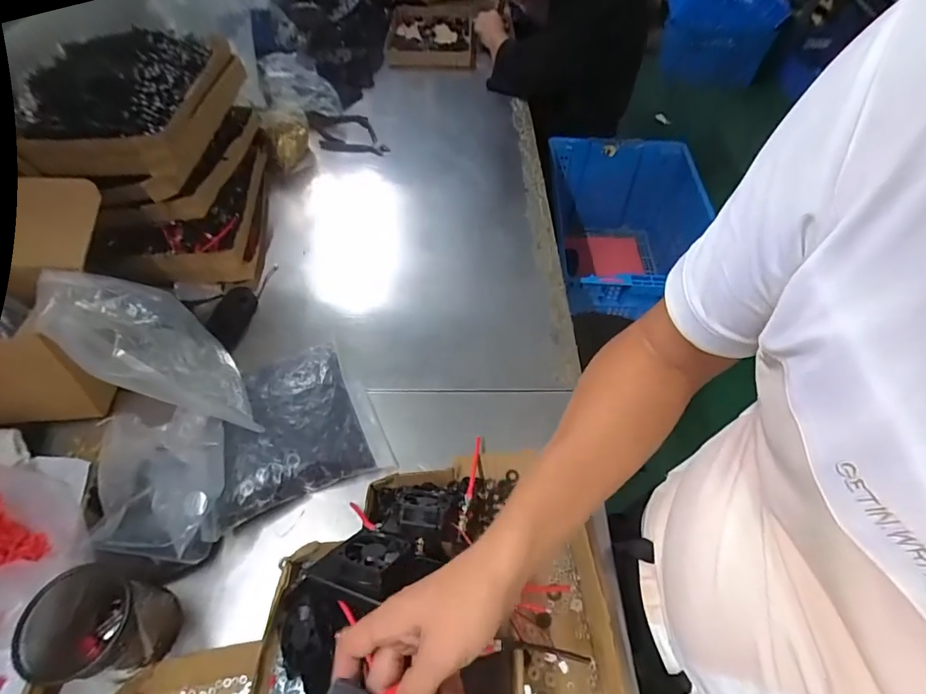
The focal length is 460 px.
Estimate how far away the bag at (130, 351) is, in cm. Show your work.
Edges: (29, 318), (245, 389)
Real size ~ 26.2 cm
Size in pixels = sqrt((245 - 29)**2 + (389 - 318)**2) = 227 px
Depth = focal length * real size / size in pixels = 460 * 26.2 / 227 = 53.1 cm
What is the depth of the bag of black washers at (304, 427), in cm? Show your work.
Edges: (218, 510), (386, 442)
Real size ~ 22.8 cm
Size in pixels = sqrt((386 - 218)**2 + (510 - 442)**2) = 181 px
Depth = focal length * real size / size in pixels = 460 * 22.8 / 181 = 57.9 cm
